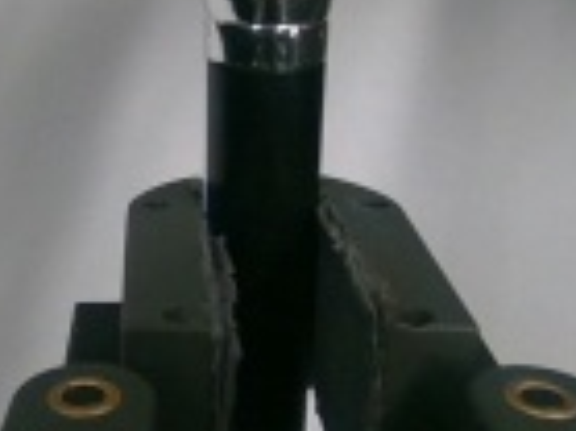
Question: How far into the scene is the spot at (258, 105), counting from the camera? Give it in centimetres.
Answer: 9.1 centimetres.

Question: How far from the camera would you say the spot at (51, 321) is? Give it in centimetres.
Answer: 19.3 centimetres.

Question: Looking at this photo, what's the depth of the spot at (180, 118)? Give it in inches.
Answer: 8.8 inches.

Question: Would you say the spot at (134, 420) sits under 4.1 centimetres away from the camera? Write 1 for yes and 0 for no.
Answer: 0

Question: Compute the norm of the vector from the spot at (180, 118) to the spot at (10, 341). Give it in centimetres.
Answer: 7.0 centimetres.

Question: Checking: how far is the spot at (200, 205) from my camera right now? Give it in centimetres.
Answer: 10.3 centimetres.

